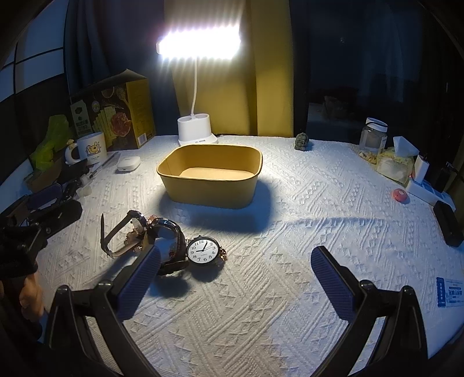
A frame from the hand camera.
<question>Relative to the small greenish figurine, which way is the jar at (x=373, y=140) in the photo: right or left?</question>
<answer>Right.</answer>
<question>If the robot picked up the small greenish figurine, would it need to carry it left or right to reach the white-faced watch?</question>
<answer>Left.</answer>
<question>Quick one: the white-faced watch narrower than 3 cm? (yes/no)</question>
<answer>No.</answer>
